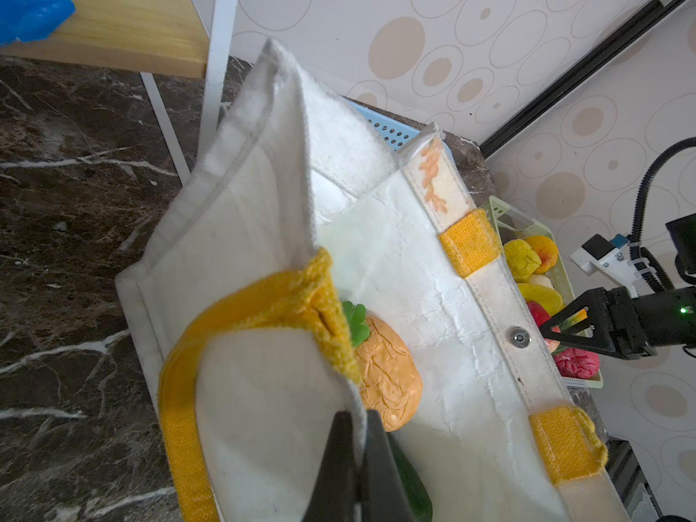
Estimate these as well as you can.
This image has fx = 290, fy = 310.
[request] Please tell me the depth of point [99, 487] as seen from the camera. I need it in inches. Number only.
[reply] 8.2
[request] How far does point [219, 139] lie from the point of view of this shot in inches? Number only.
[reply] 4.6
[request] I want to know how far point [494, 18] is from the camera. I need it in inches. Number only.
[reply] 20.0
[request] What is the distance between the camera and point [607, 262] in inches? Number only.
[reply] 14.8
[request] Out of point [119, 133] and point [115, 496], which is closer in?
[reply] point [115, 496]
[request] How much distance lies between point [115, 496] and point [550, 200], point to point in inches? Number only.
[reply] 35.4
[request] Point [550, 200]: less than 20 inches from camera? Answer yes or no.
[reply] no
